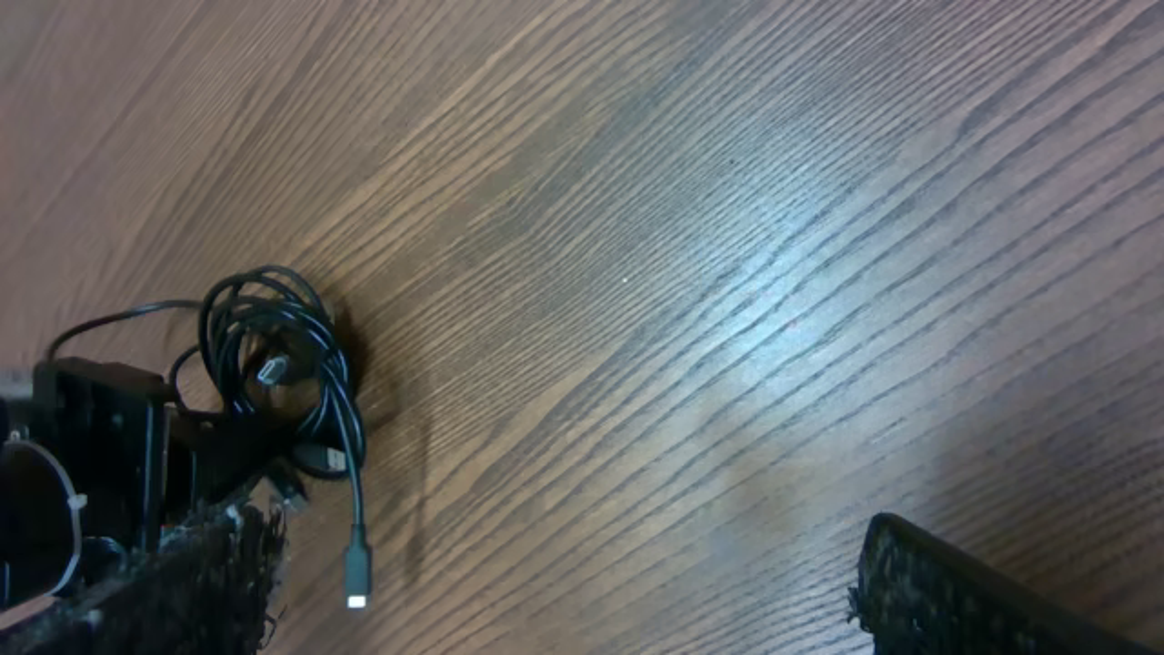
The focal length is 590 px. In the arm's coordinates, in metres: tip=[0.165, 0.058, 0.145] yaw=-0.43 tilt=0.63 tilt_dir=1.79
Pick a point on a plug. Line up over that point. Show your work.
Plug: at (357, 557)
Spot straight below the gripper: (736, 434)
Offset right in the image: about -0.184 m
Offset up in the image: about -0.070 m
Image right, in the arm's axes = (cos(yaw), sin(yaw)) = (cos(-0.43), sin(-0.43)) = (0.909, -0.417)
Image up, in the arm's axes = (-sin(yaw), cos(yaw)) = (0.417, 0.909)
Move = offset right * image right + offset up * image up = -0.184 * (0.909, -0.417) + (-0.070) * (0.417, 0.909) = (-0.196, 0.013) m
New position = tip + move = (0.165, 0.058) + (-0.196, 0.013) = (-0.031, 0.071) m
Distance to move = sqrt((-0.196)^2 + 0.013^2) = 0.196 m
Already lined up (within 0.02 m)? 0.196 >= 0.02, so no
